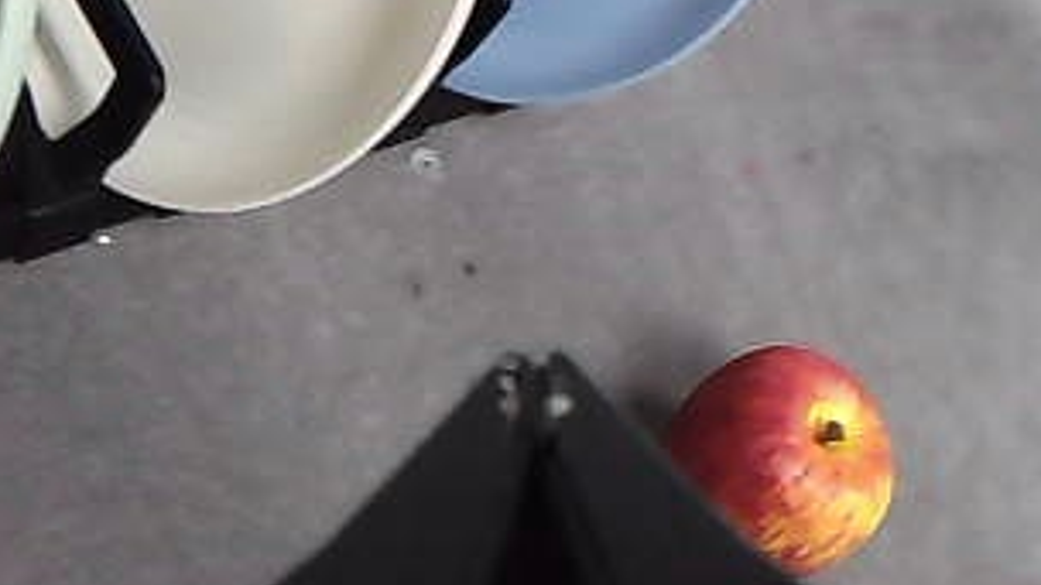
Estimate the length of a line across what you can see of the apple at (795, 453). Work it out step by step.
True span ≈ 7.2 cm
Endpoints: (713, 371), (876, 533)
Span in pixels = √((876 − 713)² + (533 − 371)²) = 230 px
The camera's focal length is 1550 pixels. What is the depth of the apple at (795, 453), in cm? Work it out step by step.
Depth = focal length × true span ÷ span in pixels = 1550 × 7.2 ÷ 230 = 48.5 cm
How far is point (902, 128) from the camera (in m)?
0.718
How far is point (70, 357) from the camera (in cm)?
45.7
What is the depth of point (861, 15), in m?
0.752
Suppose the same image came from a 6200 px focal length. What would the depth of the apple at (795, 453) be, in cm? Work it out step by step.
Depth = focal length × true span ÷ span in pixels = 6200 × 7.2 ÷ 230 = 194.1 cm
